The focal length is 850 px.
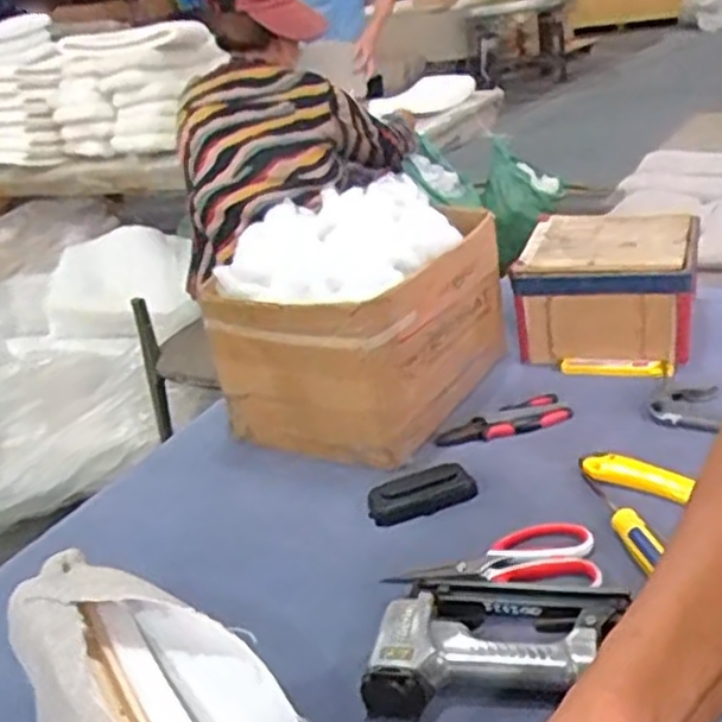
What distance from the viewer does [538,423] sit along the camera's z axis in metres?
0.95

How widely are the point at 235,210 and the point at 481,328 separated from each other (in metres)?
1.17

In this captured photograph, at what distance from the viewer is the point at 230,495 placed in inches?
37.07

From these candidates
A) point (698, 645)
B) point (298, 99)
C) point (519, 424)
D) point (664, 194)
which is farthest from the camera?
point (664, 194)

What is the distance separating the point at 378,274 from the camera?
2.968 ft

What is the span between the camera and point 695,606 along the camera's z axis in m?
0.31

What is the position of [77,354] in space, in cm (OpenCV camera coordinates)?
(-79.5, -1.6, 245.2)

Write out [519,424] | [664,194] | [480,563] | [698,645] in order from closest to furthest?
1. [698,645]
2. [480,563]
3. [519,424]
4. [664,194]

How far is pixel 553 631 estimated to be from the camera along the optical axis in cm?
64.5

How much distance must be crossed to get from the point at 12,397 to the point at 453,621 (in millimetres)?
1858

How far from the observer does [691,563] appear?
32.8cm

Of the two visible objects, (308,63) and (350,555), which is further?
(308,63)

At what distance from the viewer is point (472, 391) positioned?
1031 mm

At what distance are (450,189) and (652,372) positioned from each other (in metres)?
1.57

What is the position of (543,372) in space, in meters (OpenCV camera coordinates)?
(0.233, 0.014, 1.071)

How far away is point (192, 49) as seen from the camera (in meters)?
2.47

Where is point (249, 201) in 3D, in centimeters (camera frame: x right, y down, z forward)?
(-26.1, -37.7, 205.2)

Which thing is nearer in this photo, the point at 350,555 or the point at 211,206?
the point at 350,555

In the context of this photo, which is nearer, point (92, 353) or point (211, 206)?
point (211, 206)

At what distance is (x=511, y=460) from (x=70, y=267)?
2234 millimetres

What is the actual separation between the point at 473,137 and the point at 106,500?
2.17 metres

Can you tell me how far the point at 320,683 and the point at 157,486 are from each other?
400 mm

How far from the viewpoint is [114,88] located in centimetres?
272.6
